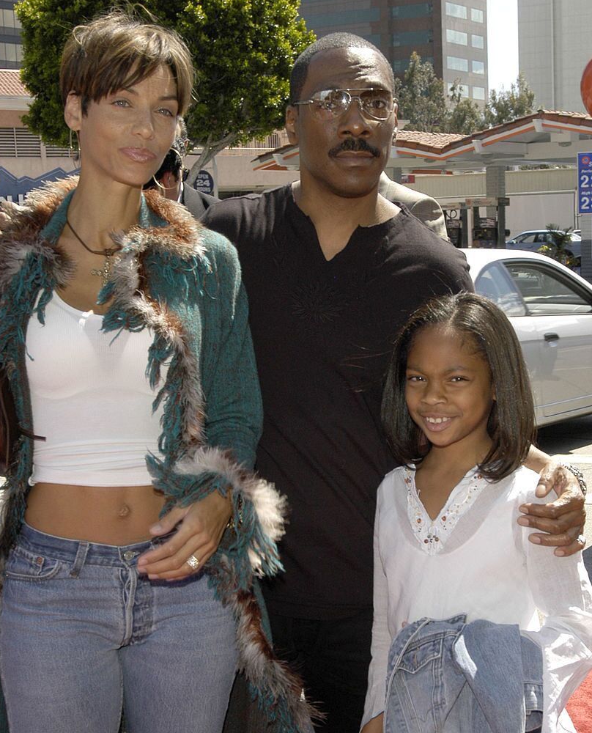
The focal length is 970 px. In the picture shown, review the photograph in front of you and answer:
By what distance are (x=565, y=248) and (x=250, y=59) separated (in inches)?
640

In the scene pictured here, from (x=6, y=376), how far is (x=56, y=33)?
65.9 ft

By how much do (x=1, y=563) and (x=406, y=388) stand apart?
1.03 m

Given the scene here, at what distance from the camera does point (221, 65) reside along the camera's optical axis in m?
20.7

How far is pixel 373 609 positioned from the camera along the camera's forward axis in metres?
2.47

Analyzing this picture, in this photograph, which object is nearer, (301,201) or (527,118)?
(301,201)

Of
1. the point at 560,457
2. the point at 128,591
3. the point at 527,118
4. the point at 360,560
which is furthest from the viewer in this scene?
the point at 527,118

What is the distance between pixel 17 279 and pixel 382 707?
4.18ft

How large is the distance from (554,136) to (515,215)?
32725 millimetres

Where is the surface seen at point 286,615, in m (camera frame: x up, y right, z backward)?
(-0.64, -0.02, -2.51)

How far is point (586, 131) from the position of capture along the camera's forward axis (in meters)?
18.8

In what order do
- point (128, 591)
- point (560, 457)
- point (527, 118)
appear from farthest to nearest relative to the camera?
point (527, 118) → point (560, 457) → point (128, 591)

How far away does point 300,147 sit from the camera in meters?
2.72

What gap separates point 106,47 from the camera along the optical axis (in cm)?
218

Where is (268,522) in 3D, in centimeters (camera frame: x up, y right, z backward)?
(-35, -6, -217)

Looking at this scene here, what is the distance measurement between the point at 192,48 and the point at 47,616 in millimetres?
19994

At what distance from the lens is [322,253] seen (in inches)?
101

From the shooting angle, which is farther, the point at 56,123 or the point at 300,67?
the point at 56,123

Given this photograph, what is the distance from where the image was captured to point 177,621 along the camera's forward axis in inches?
81.8

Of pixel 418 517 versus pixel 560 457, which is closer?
pixel 418 517

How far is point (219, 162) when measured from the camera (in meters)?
39.1

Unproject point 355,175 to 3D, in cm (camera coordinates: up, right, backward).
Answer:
(50, 16, -254)

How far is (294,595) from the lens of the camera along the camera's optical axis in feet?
8.12
